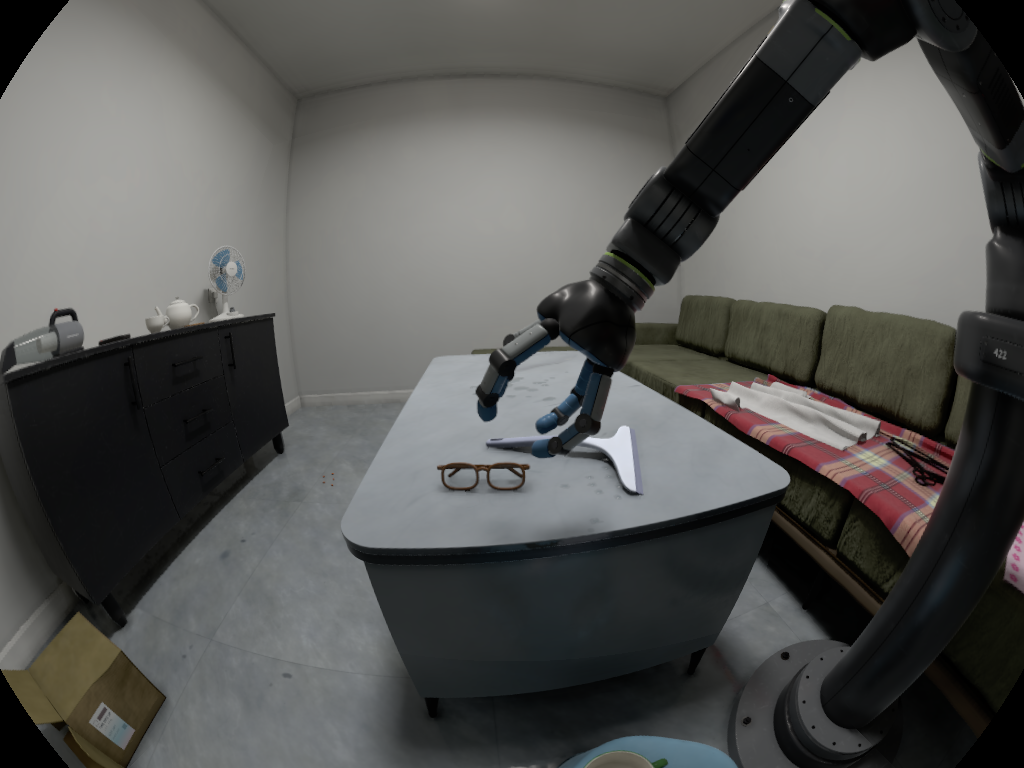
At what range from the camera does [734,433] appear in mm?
1013

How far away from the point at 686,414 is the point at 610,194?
2.44 metres

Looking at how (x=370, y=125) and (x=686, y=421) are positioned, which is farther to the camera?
(x=370, y=125)

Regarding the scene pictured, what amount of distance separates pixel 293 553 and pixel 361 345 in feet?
6.30

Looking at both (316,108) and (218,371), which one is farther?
(316,108)

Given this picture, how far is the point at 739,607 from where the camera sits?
716mm

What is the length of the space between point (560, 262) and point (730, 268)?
1.30 metres

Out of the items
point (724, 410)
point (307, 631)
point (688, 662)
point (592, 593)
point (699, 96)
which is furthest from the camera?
point (699, 96)

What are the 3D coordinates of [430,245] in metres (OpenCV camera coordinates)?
(-0.621, -1.055, 2.503)

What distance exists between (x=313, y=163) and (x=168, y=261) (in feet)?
5.39

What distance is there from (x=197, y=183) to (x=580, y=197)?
269.0 cm

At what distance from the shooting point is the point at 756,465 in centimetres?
49.6

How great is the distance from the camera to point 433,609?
409 millimetres

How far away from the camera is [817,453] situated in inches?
26.84

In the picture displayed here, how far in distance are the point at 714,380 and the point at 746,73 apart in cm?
155.8

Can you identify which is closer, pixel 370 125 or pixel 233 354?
pixel 233 354

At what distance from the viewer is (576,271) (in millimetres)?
2672

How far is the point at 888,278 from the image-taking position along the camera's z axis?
0.88 meters

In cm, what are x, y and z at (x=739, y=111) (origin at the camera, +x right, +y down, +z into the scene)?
(16.9, -20.3, 16.8)

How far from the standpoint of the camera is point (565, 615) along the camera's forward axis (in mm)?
438

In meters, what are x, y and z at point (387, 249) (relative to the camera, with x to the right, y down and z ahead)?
(-0.958, -1.035, 2.470)

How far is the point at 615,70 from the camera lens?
6.615ft

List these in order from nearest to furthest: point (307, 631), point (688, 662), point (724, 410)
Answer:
point (688, 662) → point (307, 631) → point (724, 410)
